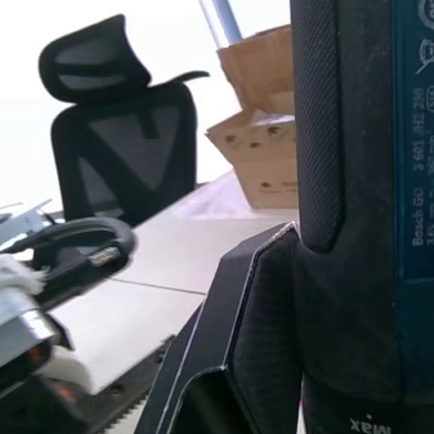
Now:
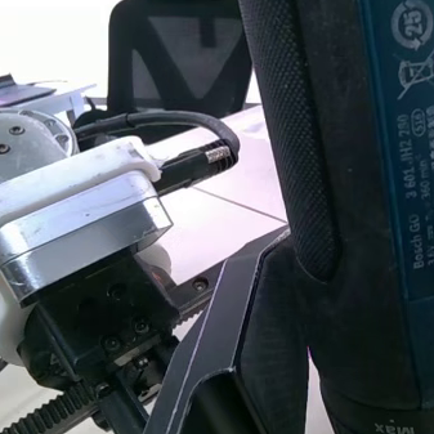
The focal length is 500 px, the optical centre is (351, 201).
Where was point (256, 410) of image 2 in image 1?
on the gripper
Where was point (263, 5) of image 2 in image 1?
on the gripper
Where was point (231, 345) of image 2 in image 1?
on the gripper
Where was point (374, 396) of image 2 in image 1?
on the gripper
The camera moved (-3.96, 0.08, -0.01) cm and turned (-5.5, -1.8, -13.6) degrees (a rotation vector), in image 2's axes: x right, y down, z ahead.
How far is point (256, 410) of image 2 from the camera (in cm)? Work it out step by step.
In image 1: it moves with the camera, so can't triangulate
Estimated depth ≈ 6.5 cm
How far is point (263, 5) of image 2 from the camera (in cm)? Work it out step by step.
In image 1: it moves with the camera, so can't triangulate
Estimated depth ≈ 6.6 cm
